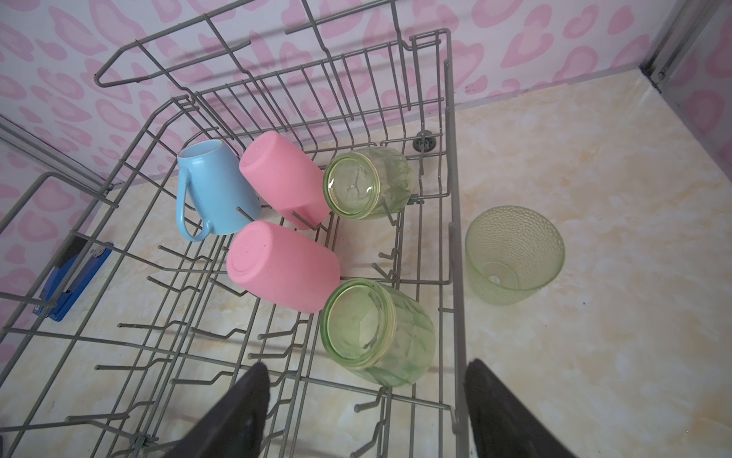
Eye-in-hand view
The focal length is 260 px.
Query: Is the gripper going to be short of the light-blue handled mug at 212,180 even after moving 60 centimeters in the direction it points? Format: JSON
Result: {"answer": false}
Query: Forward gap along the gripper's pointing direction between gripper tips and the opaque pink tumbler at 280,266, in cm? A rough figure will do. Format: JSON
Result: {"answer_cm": 14}
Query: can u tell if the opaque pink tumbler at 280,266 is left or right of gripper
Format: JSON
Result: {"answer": "left"}
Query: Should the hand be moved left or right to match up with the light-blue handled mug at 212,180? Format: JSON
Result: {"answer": "left"}
